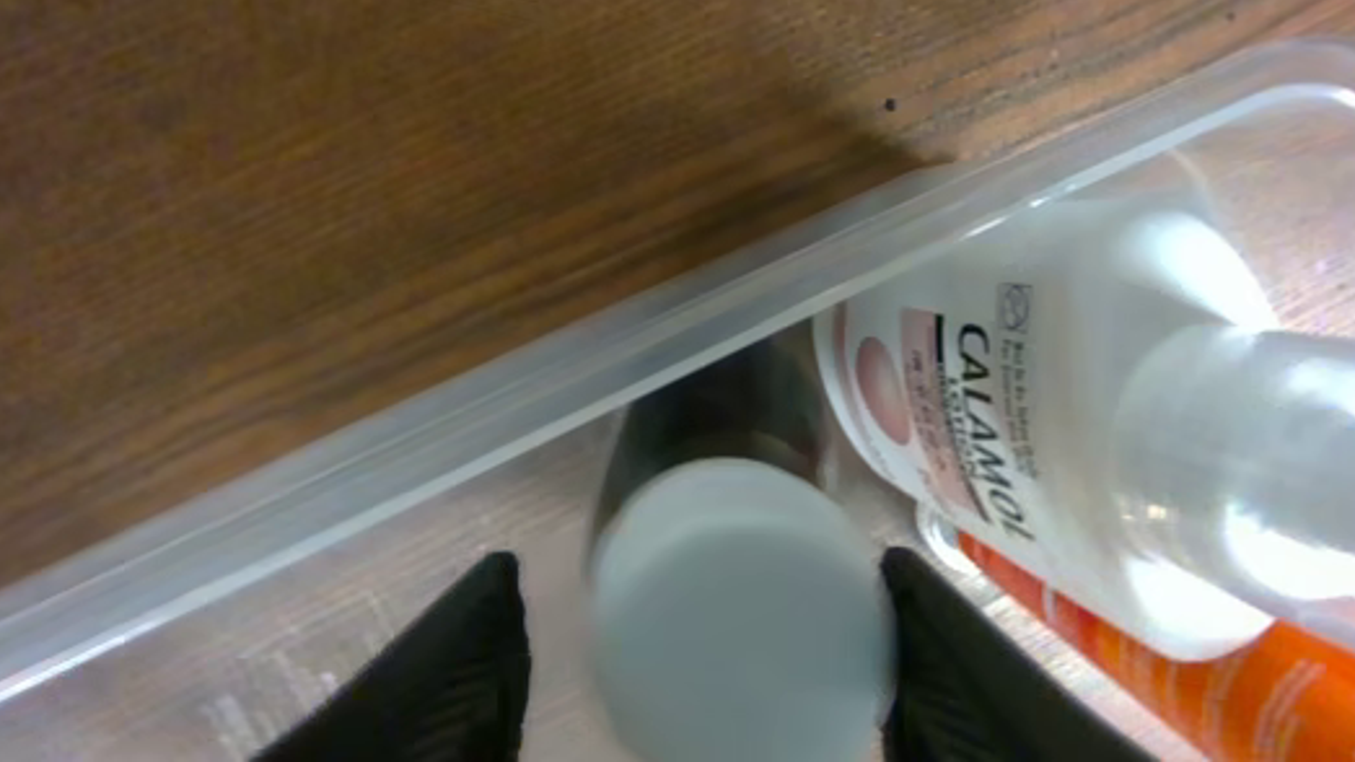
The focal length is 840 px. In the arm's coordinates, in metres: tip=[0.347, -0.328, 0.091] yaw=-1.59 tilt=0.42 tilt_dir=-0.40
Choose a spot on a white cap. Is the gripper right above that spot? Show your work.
White cap: pixel (742, 644)
Spot straight below the gripper: (696, 594)
Offset right in the image ~ 0.002 m
Offset up in the image ~ 0.001 m
Image right, in the arm's axes = (cos(yaw), sin(yaw)) = (cos(-1.59), sin(-1.59)) = (-0.019, -1.000)
Image up, in the arm's axes = (-sin(yaw), cos(yaw)) = (1.000, -0.019)
Move = offset right * image right + offset up * image up = 0.002 * (-0.019, -1.000) + 0.001 * (1.000, -0.019) = (0.001, -0.002) m
Target = tip + move = (0.347, -0.328) + (0.001, -0.002) = (0.348, -0.330) m
Distance to move = sqrt(0.001**2 + (-0.002)**2) = 0.002 m
Lined up (within 0.02 m)? 0.002 < 0.02, so yes
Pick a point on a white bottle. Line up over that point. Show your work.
White bottle: pixel (1063, 390)
Spot straight below the gripper: (696, 594)
Offset right in the image ~ 0.048 m
Offset up in the image ~ 0.021 m
Image right, in the arm's axes = (cos(yaw), sin(yaw)) = (cos(-1.59), sin(-1.59)) = (-0.019, -1.000)
Image up, in the arm's axes = (-sin(yaw), cos(yaw)) = (1.000, -0.019)
Move = offset right * image right + offset up * image up = 0.048 * (-0.019, -1.000) + 0.021 * (1.000, -0.019) = (0.020, -0.048) m
Target = tip + move = (0.347, -0.328) + (0.020, -0.048) = (0.367, -0.376) m
Distance to move = sqrt(0.020**2 + (-0.048)**2) = 0.052 m
Already lined up (within 0.02 m)? 0.052 >= 0.02, so no
